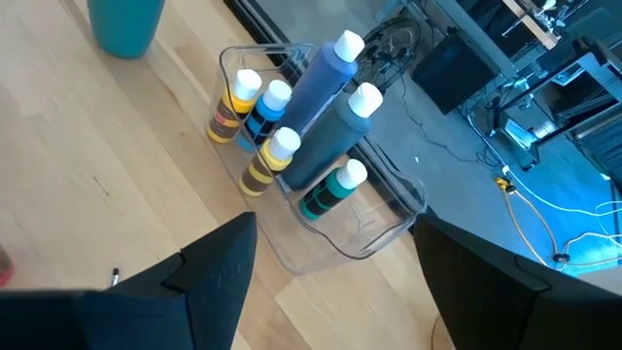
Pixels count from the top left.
In this wrist-cam shot, is the bottle at (342, 126) on the left or the right side of the fingers?
[A] left
[B] right
B
how far in front of the tool tip is the bottle at (342, 126), along the approach
[A] 16.2 in
[B] 4.6 in
[C] 8.6 in
[D] 2.4 in
C
How should the jaws travel relative to themselves to get to the white cap at (351, 44)?
[A] 1.3 in to the left, 2.6 in up, 10.8 in forward
[B] 1.3 in to the left, 2.6 in down, 10.8 in forward
[C] 1.3 in to the right, 2.6 in down, 10.8 in forward
[D] 1.3 in to the right, 2.6 in up, 10.8 in forward
D
